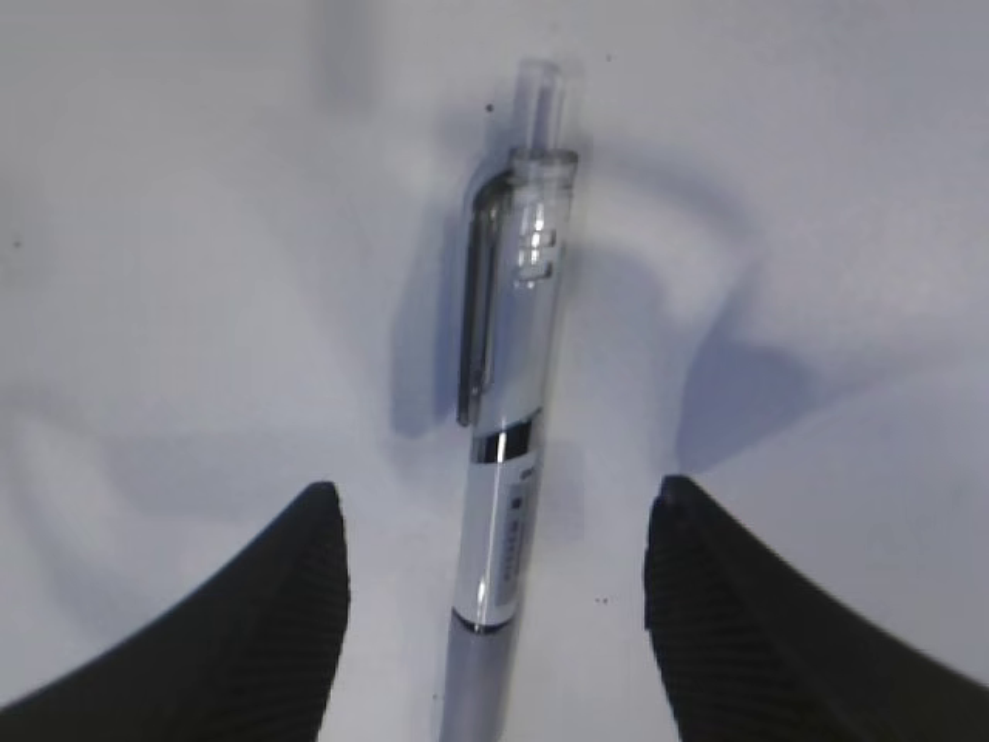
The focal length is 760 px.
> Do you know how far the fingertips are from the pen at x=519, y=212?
4.6 centimeters
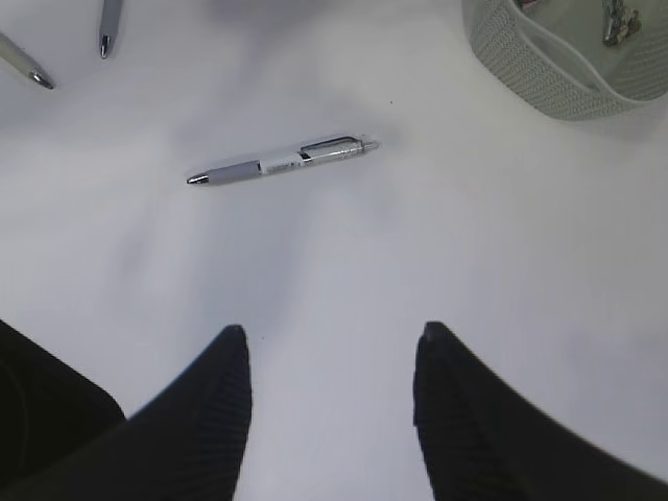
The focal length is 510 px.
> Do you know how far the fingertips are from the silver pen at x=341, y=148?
29.2 centimeters
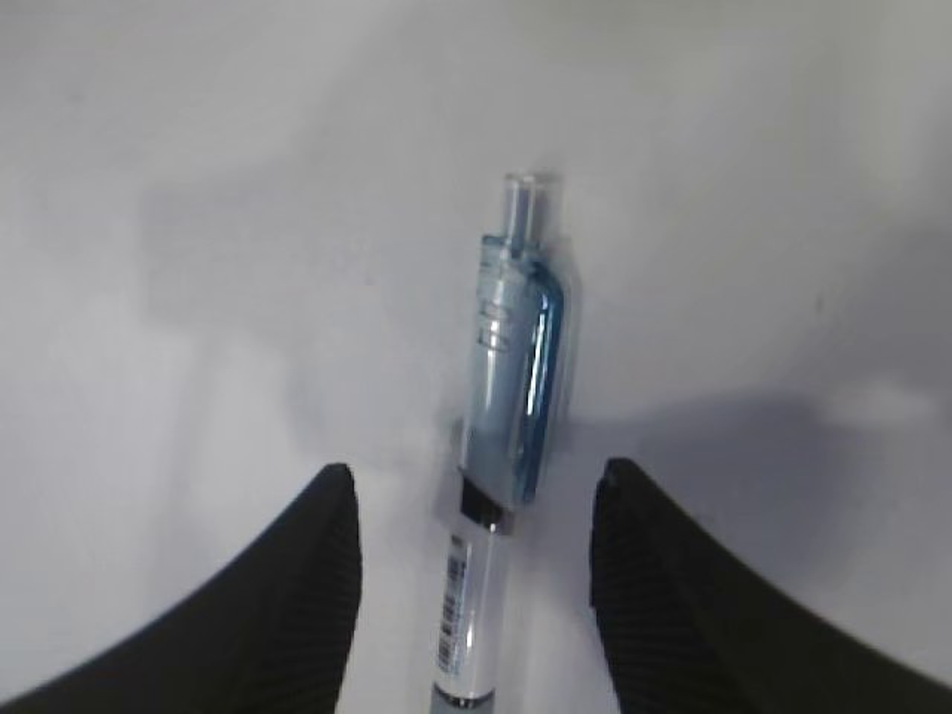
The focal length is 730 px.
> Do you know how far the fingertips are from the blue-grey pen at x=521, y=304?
3.2 centimeters
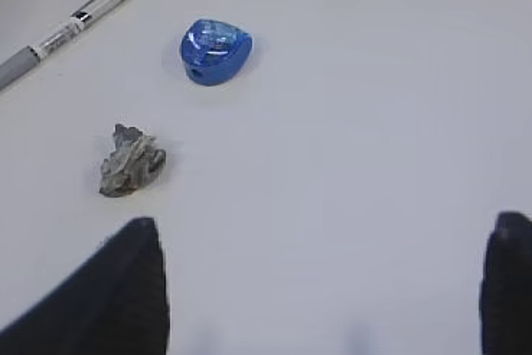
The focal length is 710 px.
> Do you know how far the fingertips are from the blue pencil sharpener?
30.1 centimeters
